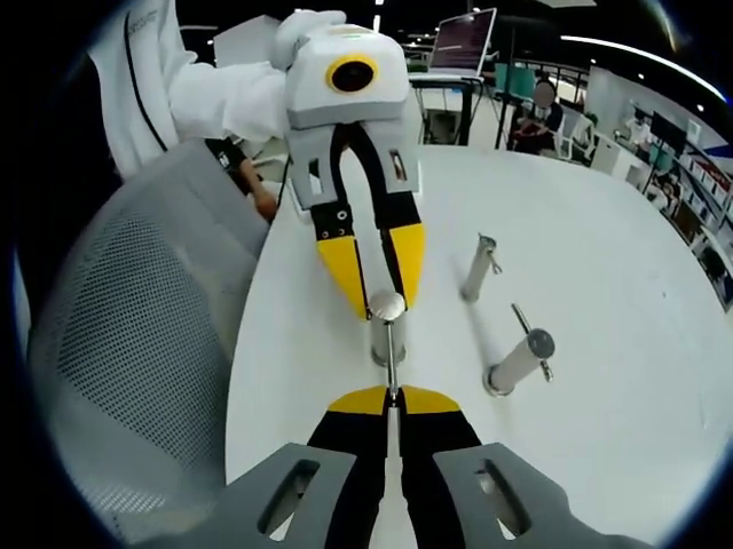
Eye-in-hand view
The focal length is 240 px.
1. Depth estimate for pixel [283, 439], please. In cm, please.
13.1 centimeters, roughly.
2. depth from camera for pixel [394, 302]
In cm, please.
About 12.7 centimeters from the camera.
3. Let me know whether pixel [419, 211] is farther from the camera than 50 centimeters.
no
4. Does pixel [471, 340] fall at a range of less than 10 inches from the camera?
yes
